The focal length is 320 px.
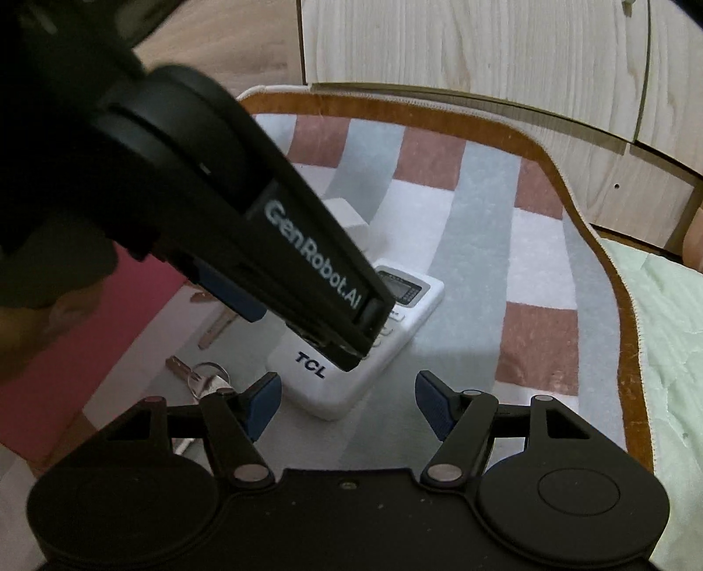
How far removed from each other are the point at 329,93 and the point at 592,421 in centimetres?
40.1

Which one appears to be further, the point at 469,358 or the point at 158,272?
the point at 158,272

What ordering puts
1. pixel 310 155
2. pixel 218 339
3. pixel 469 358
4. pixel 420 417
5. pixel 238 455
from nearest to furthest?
pixel 238 455 < pixel 420 417 < pixel 469 358 < pixel 218 339 < pixel 310 155

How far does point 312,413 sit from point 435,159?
290mm

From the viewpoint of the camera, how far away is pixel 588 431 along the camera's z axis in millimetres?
62

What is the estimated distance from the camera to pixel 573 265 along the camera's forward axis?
0.230 metres

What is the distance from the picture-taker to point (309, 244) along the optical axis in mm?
67

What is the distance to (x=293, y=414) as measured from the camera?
170 millimetres

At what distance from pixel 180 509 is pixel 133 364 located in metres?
0.198

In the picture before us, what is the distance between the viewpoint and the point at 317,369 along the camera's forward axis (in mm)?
173

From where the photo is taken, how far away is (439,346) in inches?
7.75

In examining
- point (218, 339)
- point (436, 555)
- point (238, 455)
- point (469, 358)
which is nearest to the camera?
point (436, 555)

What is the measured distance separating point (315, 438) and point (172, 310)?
6.24 inches

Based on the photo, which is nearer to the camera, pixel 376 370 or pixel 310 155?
pixel 376 370

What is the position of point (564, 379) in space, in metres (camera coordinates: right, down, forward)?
(0.132, 0.045, 0.164)

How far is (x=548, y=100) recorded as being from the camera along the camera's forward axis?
241 millimetres

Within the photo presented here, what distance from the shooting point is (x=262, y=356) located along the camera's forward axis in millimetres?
200

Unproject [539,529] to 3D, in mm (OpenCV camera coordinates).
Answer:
(31, 37, 37)

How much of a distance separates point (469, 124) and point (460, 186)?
0.074m

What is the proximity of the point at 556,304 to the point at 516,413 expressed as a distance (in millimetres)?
167

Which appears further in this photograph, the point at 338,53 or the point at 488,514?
the point at 338,53

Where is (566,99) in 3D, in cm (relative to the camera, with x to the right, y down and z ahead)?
(22.7, -21.4, 23.1)

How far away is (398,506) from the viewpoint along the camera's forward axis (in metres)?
0.050
